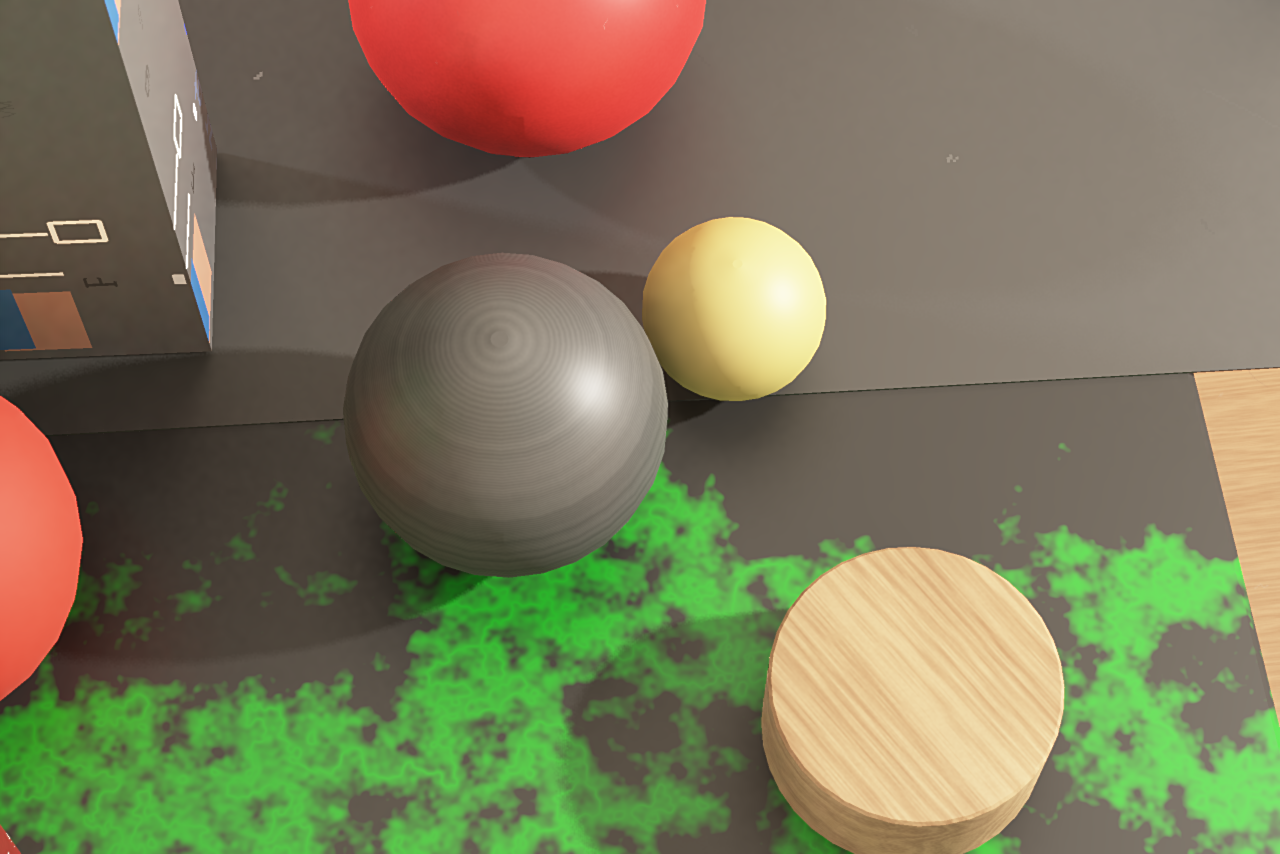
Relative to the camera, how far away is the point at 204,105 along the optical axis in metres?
0.578

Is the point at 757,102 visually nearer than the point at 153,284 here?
No

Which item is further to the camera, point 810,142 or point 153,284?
point 810,142

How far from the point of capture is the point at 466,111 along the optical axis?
1.820 feet

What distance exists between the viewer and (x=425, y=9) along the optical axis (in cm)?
54.3

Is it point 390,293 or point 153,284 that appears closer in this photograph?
point 153,284

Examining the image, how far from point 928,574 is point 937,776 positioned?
4.3 centimetres

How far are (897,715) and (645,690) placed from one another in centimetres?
5.9

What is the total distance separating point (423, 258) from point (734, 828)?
150 mm

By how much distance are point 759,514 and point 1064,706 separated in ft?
0.252

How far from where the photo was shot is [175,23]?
21.21 inches

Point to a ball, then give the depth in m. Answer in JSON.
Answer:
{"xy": [505, 415], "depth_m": 0.498}

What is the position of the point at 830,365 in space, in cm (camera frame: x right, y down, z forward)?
(4.2, -1.4, 57.4)

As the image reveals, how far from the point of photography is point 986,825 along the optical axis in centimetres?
51.2

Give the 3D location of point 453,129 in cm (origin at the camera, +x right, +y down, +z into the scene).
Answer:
(-4.1, -6.5, 56.4)

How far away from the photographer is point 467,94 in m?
0.550

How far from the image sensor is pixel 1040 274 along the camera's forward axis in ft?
1.919

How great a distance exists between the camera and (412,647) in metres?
0.545
